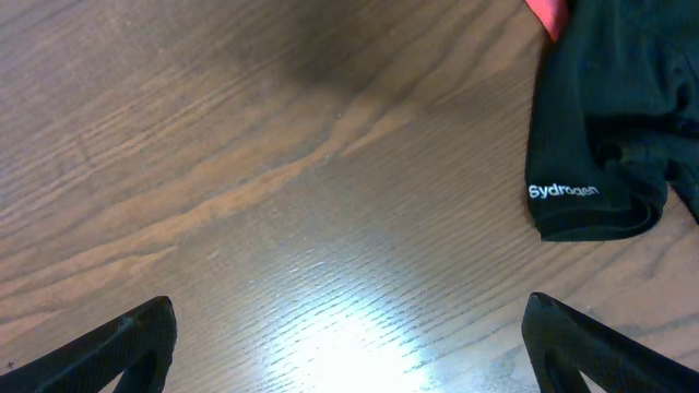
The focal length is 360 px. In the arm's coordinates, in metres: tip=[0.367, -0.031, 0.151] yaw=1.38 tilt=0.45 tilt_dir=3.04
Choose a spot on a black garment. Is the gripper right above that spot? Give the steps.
Black garment: at (615, 134)
Spot straight below the gripper: (357, 247)
Error right in the image ≈ 0.169 m
Error up in the image ≈ 0.078 m
Image right, in the arm's axes = (cos(yaw), sin(yaw)) = (cos(1.38), sin(1.38)) = (0.190, 0.982)
Image up, in the arm's axes = (-sin(yaw), cos(yaw)) = (-0.982, 0.190)
Move = error right × image right + error up × image up = 0.169 × (0.190, 0.982) + 0.078 × (-0.982, 0.190) = (-0.044, 0.181) m
Goal = tip + move = (0.367, -0.031) + (-0.044, 0.181) = (0.323, 0.150) m
Length of the move = √((-0.044)² + 0.181²) = 0.186 m
Lined up (within 0.02 m)? 0.186 ≥ 0.02, so no
